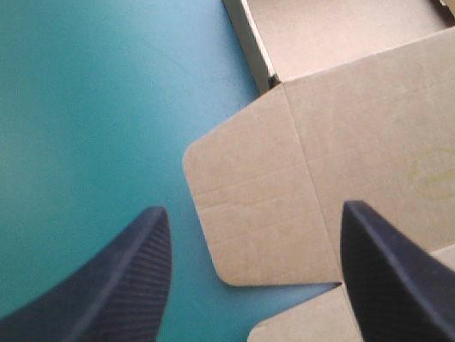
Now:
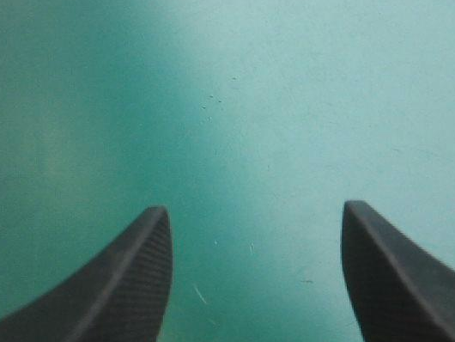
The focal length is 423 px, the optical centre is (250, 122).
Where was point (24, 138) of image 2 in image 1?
out of view
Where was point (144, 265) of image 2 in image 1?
on the gripper
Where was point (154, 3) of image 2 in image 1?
[109, 93]
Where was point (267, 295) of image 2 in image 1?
out of view
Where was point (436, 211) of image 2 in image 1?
hidden
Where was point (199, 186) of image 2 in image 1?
hidden
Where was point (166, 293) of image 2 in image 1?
on the gripper
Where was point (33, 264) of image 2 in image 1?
out of view
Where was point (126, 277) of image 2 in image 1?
on the gripper
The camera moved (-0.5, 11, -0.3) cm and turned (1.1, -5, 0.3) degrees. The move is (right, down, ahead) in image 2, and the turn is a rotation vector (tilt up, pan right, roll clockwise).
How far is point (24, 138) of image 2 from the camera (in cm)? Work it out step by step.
Match in image 1: out of view, so can't triangulate
Depth by eye ≈ 42.1 cm
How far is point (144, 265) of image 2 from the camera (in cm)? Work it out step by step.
Match in image 1: it moves with the camera, so can't triangulate
Depth by eye ≈ 9.6 cm
